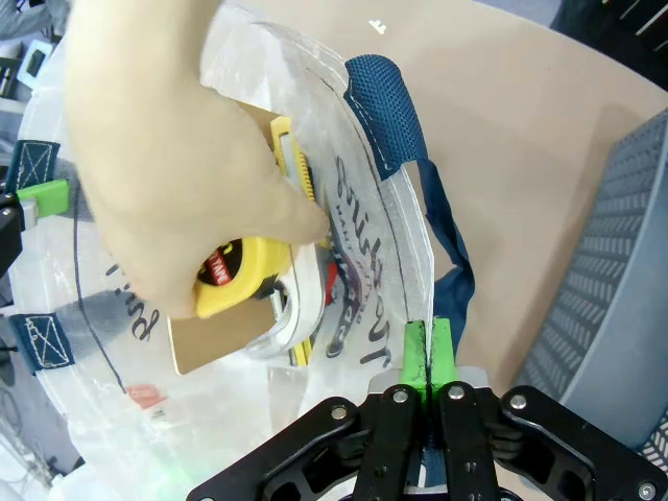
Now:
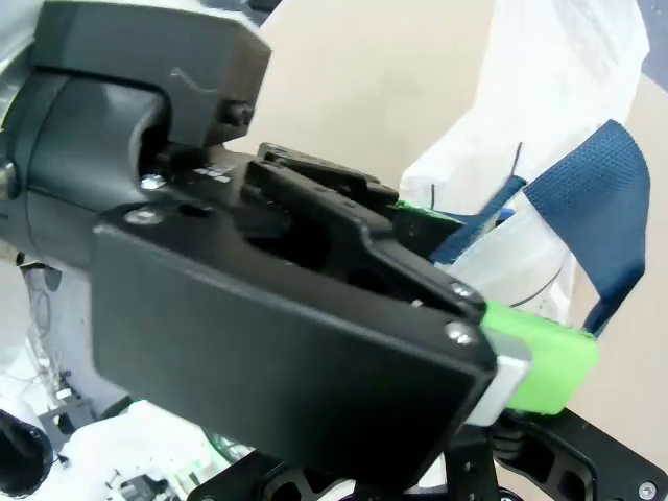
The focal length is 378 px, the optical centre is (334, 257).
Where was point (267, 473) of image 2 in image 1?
on the gripper
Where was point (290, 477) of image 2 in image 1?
on the gripper
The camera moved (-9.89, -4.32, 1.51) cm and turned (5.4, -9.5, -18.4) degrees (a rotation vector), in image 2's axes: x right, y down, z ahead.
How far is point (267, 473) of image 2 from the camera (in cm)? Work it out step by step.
In image 1: it moves with the camera, so can't triangulate
Depth ≈ 7.5 cm
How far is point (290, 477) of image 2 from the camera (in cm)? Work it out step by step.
In image 1: it moves with the camera, so can't triangulate
Depth ≈ 7.8 cm
